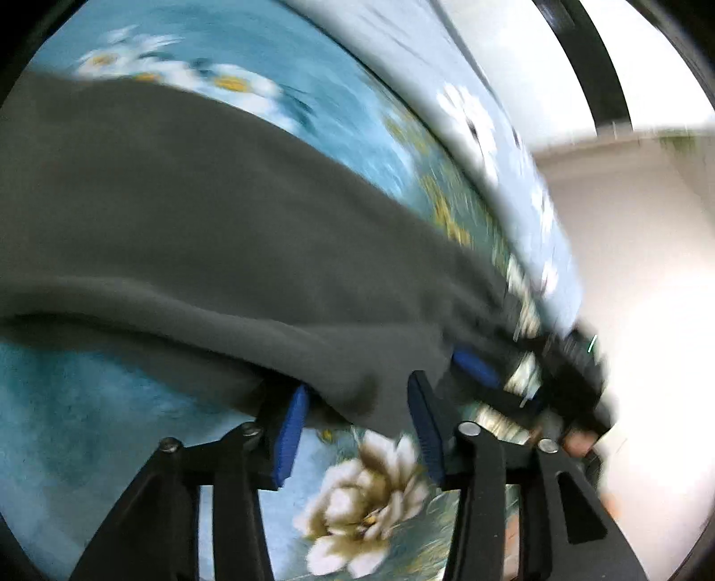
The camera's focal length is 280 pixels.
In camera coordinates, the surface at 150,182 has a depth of 3.5 inches.
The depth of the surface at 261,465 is 2.5 inches.
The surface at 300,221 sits 5.5 inches from the camera.
